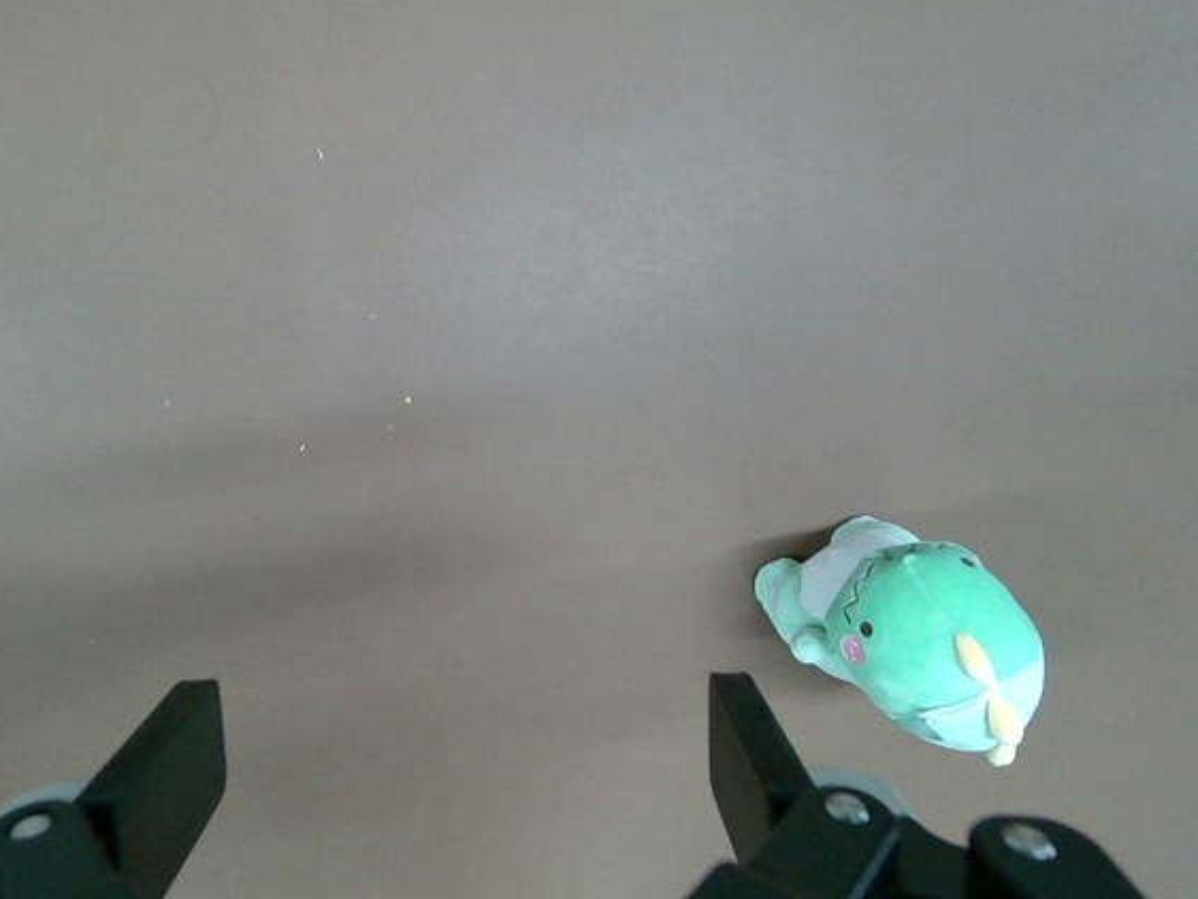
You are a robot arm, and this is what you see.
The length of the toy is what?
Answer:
It's 5.8 inches long.
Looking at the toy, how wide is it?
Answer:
3.8 inches, roughly.
